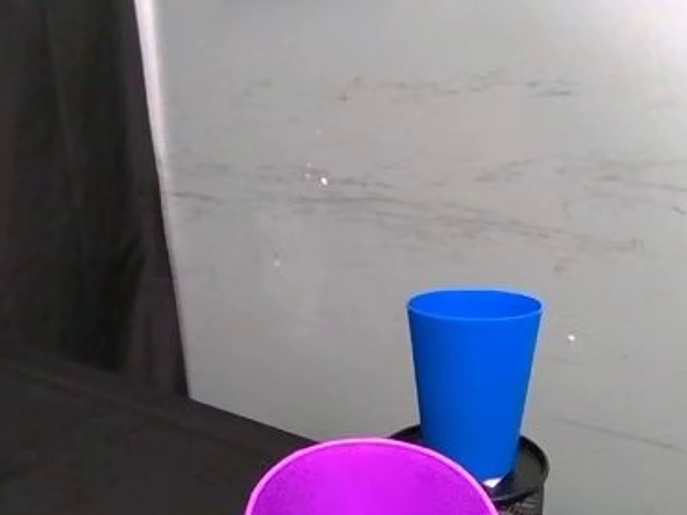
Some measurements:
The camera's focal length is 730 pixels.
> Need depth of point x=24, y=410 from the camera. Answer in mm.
668 millimetres
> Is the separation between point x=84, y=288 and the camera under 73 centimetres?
No
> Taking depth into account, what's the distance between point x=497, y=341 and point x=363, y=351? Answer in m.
0.601 metres
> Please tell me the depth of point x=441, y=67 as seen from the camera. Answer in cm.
78.0 centimetres
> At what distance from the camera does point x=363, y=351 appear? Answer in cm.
91.3 centimetres
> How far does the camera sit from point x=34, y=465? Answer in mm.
558 millimetres
